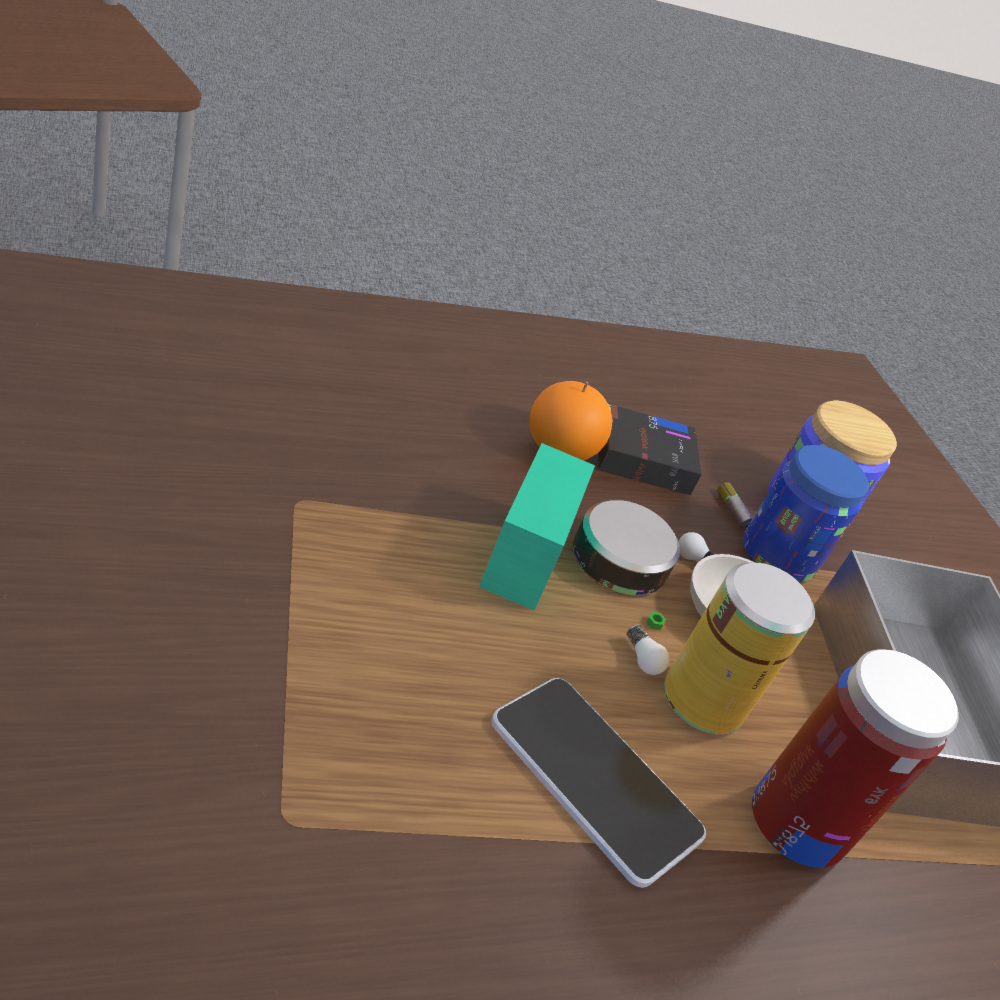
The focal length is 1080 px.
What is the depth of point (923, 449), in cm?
120.9
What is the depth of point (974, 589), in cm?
93.6
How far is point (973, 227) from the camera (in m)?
4.011
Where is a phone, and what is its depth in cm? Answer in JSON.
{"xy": [599, 781], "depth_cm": 72.8}
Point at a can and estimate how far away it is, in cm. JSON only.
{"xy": [626, 547], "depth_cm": 87.6}
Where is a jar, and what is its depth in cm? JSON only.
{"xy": [854, 757], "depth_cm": 66.3}
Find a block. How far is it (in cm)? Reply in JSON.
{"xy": [537, 527], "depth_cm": 80.5}
